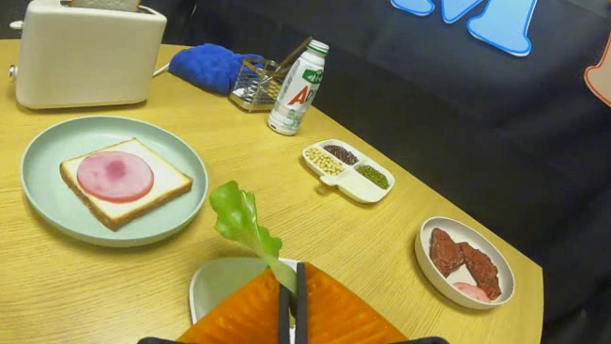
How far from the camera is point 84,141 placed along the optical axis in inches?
11.96

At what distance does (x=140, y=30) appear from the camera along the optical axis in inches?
13.81

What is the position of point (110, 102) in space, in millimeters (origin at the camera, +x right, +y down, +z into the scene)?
(-305, -118, 399)

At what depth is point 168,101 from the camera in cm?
52.4

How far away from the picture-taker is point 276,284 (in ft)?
0.42

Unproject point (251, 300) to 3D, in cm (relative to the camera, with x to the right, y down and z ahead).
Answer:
(-2.1, 5.9, 11.1)

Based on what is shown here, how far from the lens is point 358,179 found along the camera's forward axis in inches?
20.83

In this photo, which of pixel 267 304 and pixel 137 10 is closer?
pixel 267 304

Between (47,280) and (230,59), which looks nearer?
(47,280)

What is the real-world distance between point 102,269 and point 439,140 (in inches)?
26.14

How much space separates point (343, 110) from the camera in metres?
0.77

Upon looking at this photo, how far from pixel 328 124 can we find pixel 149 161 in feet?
1.76

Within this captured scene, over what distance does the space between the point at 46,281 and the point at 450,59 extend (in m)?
0.77

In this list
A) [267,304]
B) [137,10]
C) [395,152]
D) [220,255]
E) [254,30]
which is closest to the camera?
[267,304]

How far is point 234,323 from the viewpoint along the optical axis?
0.09 m

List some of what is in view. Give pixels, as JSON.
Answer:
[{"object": "leafy greens", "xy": [244, 222]}]

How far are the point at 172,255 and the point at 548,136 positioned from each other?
27.01 inches

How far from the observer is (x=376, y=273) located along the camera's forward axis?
0.35m
